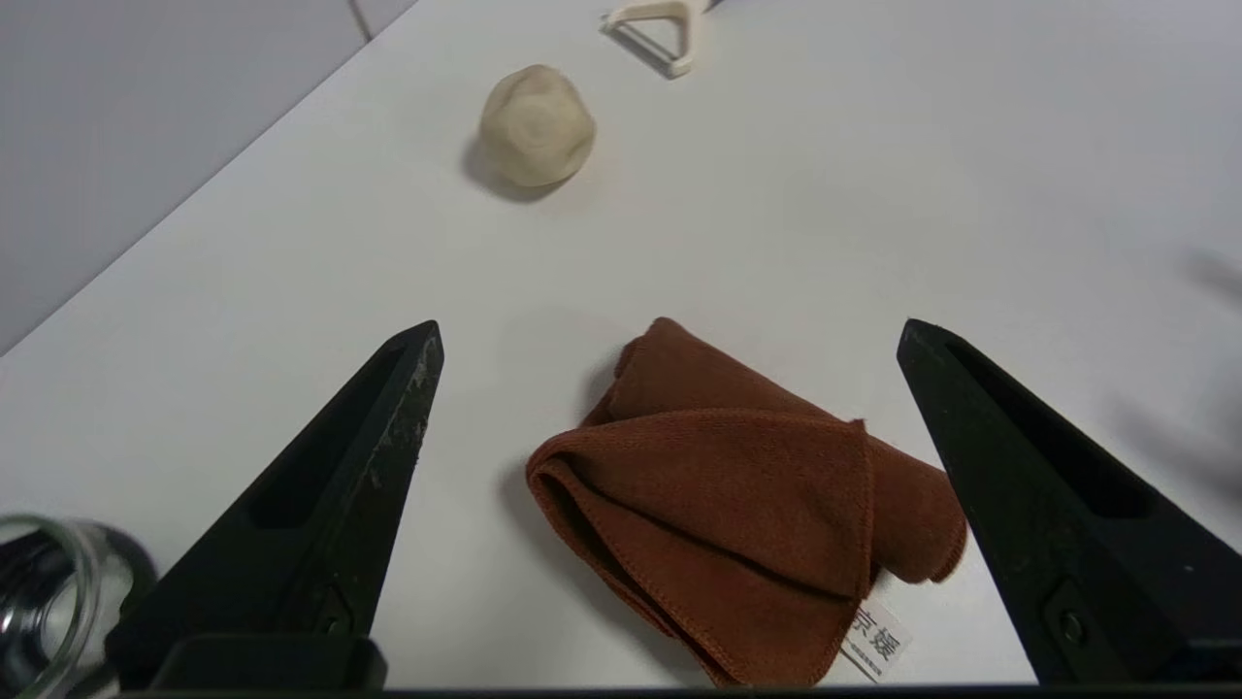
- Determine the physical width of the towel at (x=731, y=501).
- 14.2 cm
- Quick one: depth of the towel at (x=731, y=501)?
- 26.3 cm
